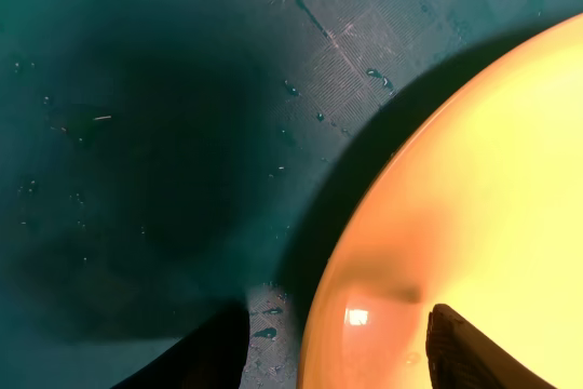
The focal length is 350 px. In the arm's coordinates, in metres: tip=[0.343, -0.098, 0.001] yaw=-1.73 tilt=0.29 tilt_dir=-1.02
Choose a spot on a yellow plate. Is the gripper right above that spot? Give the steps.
Yellow plate: at (499, 230)
Spot straight below the gripper: (333, 315)
Offset right in the image ≈ 0.050 m
Offset up in the image ≈ 0.021 m
Image right, in the arm's axes = (cos(yaw), sin(yaw)) = (cos(-1.73), sin(-1.73)) = (-0.159, -0.987)
Image up, in the arm's axes = (-sin(yaw), cos(yaw)) = (0.987, -0.159)
Move = offset right × image right + offset up × image up = 0.050 × (-0.159, -0.987) + 0.021 × (0.987, -0.159) = (0.013, -0.053) m
Target = tip + move = (0.343, -0.098) + (0.013, -0.053) = (0.356, -0.151) m
Distance to move = √(0.013² + (-0.053)²) = 0.055 m
Lined up (within 0.02 m)? 0.055 ≥ 0.02, so no
